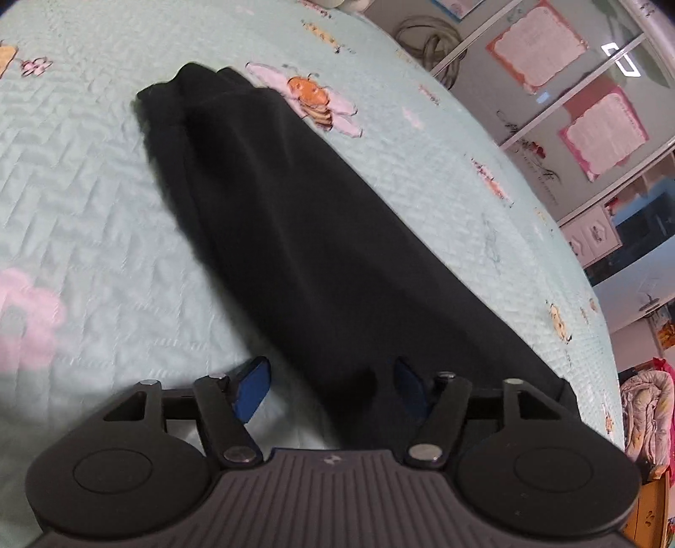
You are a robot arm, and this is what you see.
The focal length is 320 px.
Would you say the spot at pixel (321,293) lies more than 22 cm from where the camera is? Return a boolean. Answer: false
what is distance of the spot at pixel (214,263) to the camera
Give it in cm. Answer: 15.2 cm or so.
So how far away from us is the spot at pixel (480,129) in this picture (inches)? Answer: 36.9 in or so.
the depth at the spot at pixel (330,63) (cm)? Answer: Its depth is about 39.4 cm.
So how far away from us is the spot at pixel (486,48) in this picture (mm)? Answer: It's roughly 1377 mm from the lens.
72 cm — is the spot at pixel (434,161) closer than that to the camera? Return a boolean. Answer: true
